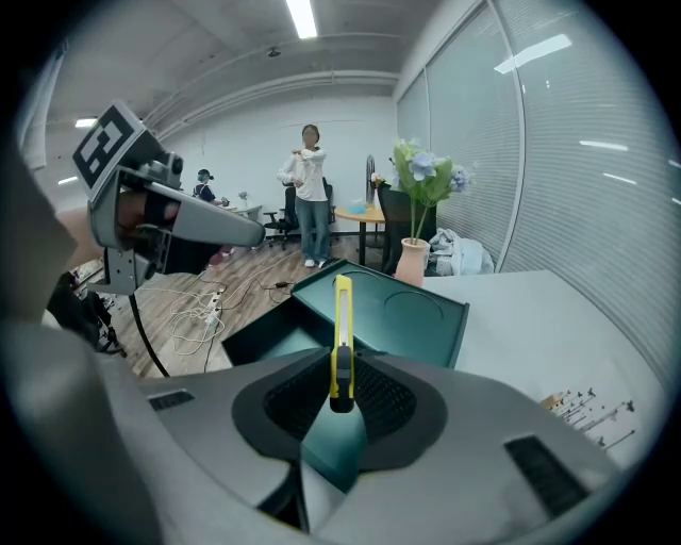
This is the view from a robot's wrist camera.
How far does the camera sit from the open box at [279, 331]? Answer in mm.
250
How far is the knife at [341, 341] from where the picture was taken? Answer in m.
0.116
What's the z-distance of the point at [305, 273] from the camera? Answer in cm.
202.2
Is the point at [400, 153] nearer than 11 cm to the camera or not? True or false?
False
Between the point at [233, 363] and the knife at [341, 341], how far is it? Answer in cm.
15.5
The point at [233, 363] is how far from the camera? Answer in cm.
16.1
